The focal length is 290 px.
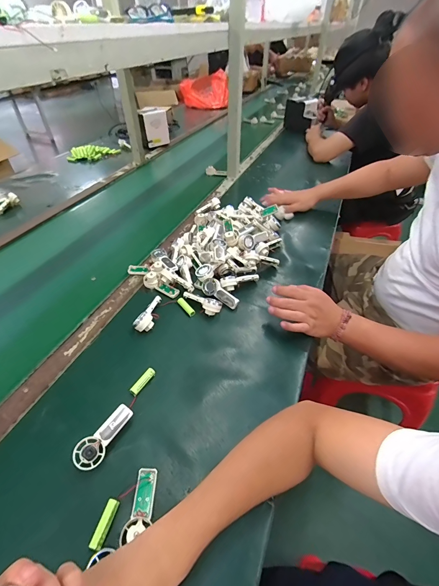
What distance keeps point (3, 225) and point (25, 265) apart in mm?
141

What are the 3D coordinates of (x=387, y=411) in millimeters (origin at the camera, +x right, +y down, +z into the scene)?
(676, 476, 1152)

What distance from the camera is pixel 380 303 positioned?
2.428 ft

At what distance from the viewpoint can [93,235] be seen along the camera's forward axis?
1.145 m

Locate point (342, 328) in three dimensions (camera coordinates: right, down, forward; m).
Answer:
(0.241, 0.069, 0.564)

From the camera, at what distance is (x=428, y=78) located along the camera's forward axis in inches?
19.92

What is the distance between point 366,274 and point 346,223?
0.825 m

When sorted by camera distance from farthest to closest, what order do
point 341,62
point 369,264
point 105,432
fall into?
point 341,62
point 369,264
point 105,432

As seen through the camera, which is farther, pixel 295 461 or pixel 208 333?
pixel 208 333

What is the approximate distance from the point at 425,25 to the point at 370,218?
111.9cm

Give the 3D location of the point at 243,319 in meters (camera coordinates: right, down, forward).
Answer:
(0.051, 0.057, 0.616)

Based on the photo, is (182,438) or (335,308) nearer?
(182,438)

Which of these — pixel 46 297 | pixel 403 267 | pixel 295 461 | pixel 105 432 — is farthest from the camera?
pixel 46 297

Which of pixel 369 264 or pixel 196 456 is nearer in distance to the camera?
pixel 196 456

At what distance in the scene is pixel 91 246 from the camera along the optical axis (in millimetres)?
1155

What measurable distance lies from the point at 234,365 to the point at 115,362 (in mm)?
221

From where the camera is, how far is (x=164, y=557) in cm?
29.2

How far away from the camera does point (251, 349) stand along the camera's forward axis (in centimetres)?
55.7

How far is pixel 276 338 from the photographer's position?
1.942 ft

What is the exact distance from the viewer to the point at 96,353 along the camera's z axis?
0.544m

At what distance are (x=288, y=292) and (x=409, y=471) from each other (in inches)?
13.70

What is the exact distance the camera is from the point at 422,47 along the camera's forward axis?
1.549 feet

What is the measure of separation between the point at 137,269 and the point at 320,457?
54.7cm
